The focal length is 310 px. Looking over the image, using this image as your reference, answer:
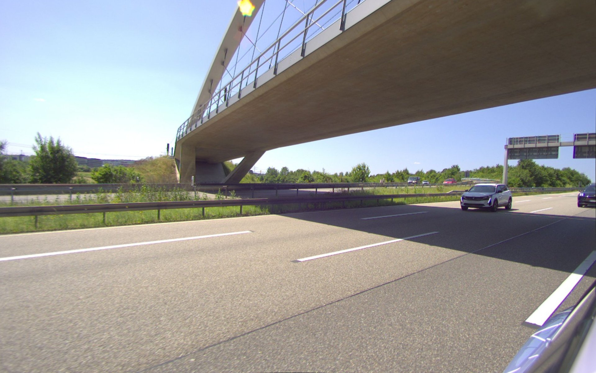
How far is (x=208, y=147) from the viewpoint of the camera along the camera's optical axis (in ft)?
126

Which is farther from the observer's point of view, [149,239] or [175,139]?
[175,139]

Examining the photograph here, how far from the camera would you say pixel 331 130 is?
2522 centimetres

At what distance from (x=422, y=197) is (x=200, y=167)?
39.6 metres

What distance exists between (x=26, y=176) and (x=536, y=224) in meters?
32.9

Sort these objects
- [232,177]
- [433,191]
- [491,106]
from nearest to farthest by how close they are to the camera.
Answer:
[491,106] → [433,191] → [232,177]

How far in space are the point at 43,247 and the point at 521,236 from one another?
12.7 m

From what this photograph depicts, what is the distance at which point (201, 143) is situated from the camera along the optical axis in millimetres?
36177

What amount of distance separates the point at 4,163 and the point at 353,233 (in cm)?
2915

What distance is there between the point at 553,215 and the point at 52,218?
70.9 ft

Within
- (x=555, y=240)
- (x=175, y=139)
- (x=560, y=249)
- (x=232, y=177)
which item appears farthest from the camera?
(x=232, y=177)

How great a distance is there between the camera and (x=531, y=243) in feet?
25.8

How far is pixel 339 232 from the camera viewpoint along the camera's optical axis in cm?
945

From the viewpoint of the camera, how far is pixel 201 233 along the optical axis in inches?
365

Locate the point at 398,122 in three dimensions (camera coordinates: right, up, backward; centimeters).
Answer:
(717, 400, -2119)

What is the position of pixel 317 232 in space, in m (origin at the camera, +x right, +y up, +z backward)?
(0.72, -1.48, -9.51)

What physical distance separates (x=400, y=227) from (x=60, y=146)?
29.0m

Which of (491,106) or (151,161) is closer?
(491,106)

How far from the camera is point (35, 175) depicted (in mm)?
25270

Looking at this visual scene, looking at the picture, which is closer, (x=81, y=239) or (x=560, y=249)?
(x=560, y=249)

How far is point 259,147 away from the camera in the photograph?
128 ft

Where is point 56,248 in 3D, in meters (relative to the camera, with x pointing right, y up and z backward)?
(-5.55, -1.46, -7.21)

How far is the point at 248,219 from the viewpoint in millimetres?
13273
